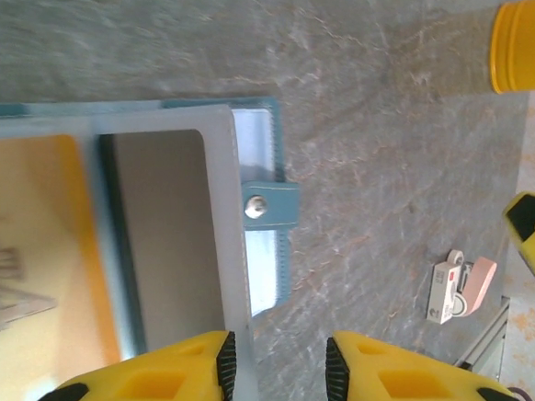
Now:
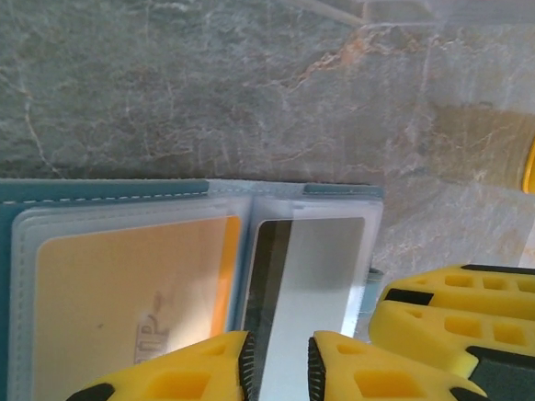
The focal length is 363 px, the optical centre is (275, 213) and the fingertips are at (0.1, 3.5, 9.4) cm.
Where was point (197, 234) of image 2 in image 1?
[14, 153]
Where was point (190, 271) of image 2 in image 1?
[24, 189]
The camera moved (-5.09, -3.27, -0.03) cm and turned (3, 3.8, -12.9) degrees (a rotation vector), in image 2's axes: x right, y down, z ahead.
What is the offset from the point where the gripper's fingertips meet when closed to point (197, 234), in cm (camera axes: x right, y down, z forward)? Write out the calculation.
Match in image 1: (14, 153)
Lens distortion: small
Without the rotation = (14, 153) rotated by (-3, -3.8, 12.9) degrees = (-2, 108)
Shift in x = -2 - 197 = -199 px
Pixels from centre = -2 - 275 = -277 px
Depth = (focal length * move right - pixels from centre * move ahead) / shift = (363 * (-5.09) - (-277) * (-0.03)) / (-199) = (-1847.67 - 8.31) / (-199) = -1855.98 / (-199) = 9.3 cm
Right of the camera = (x - centre x) * depth / focal length = (197 - 275) * 9.3 / 363 = -2.0 cm
Down from the camera = (y - centre y) * depth / focal length = (234 - 213) * 9.3 / 363 = 0.5 cm
Offset = (right, down, depth) - fingertips = (-2.0, 0.5, 9.3) - (0.1, 3.5, 9.4) = (-2.1, -3.0, -0.1) cm
Would closing now pinch that exact spot? no
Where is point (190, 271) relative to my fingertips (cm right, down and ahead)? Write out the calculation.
Match in image 1: (24, 189)
Lens distortion: small
Without the rotation = (24, 189) rotated by (-3, -3.8, 12.9) degrees = (-1, 147)
Shift in x = -1 - 190 = -191 px
Pixels from centre = -1 - 275 = -276 px
Depth = (focal length * move right - pixels from centre * move ahead) / shift = (363 * (-5.09) - (-276) * (-0.03)) / (-191) = (-1847.67 - 8.28) / (-191) = -1855.95 / (-191) = 9.7 cm
Right of the camera = (x - centre x) * depth / focal length = (190 - 275) * 9.7 / 363 = -2.3 cm
Down from the camera = (y - centre y) * depth / focal length = (271 - 213) * 9.7 / 363 = 1.5 cm
Offset = (right, down, depth) - fingertips = (-2.3, 1.5, 9.7) - (0.1, 3.5, 9.4) = (-2.4, -2.0, 0.3) cm
Would closing now pinch that exact spot? maybe
